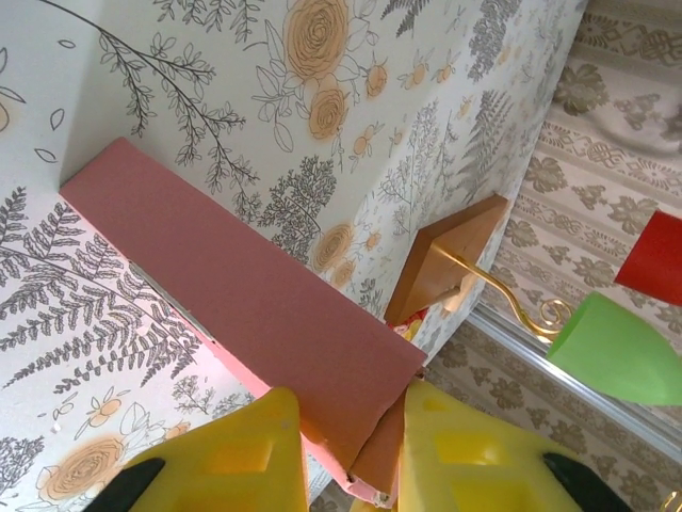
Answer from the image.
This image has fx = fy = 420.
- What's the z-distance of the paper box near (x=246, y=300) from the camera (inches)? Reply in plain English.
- Depth: 4.2 inches.
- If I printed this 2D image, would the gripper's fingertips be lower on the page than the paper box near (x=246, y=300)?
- Yes.
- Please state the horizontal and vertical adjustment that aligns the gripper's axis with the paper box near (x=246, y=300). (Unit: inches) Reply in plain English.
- I'd say 1.1 inches to the left and 0.6 inches up.
